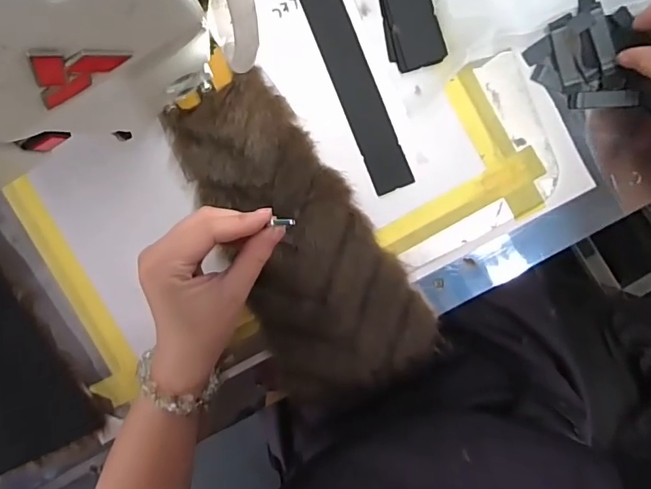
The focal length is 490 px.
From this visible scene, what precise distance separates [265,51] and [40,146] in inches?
7.29

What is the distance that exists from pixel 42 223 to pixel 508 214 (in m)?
0.362

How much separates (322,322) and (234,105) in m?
0.173

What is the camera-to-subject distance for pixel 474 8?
0.338 metres

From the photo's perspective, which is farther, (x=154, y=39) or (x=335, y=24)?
(x=335, y=24)

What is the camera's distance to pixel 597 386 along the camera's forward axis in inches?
42.59

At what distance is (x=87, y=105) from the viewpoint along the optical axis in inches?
13.93

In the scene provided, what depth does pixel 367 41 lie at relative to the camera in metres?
0.354

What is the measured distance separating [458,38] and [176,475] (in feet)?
1.233

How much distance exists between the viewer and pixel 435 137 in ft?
1.194

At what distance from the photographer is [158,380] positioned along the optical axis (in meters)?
0.324

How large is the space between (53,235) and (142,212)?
0.074 m

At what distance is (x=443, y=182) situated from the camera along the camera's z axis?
367 mm

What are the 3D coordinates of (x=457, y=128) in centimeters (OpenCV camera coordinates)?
(9.8, -8.7, 36.2)

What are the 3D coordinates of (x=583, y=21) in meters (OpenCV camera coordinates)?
(0.182, -0.158, 0.343)

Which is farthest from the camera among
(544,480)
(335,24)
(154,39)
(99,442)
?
(99,442)

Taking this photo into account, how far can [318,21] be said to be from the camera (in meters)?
0.349

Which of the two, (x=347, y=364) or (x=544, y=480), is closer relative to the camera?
(x=544, y=480)

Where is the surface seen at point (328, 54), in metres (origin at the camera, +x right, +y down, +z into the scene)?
(0.002, -0.142, 0.354)

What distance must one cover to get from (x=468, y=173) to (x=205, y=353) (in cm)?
22.6

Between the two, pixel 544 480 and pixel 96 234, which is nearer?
pixel 544 480

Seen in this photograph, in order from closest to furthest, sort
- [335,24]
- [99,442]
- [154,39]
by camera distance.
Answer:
[154,39] → [335,24] → [99,442]

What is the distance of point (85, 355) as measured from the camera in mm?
392
